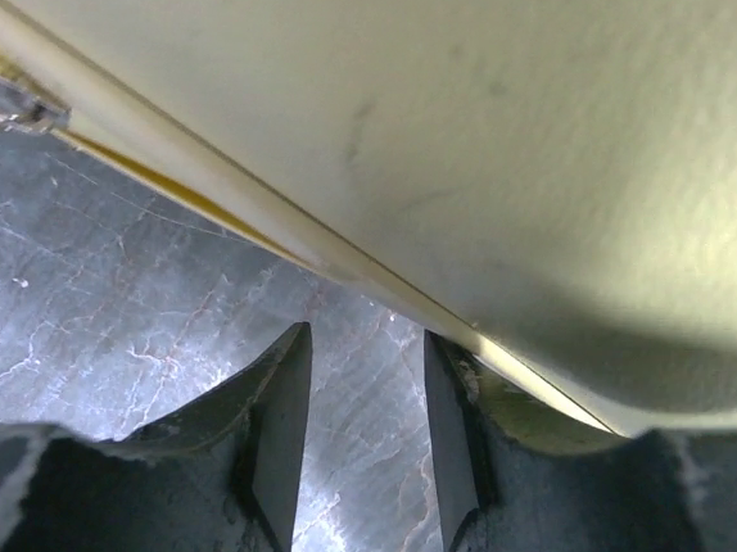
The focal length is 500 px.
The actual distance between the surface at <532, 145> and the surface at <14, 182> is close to 19.1 cm.
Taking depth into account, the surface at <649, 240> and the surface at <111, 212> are 19.0 cm apart.
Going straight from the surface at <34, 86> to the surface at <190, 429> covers 5.6 cm.
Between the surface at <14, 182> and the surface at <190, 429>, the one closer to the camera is the surface at <190, 429>.
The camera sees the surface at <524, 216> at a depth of 8.1 cm.
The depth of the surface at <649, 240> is 7.8 cm.
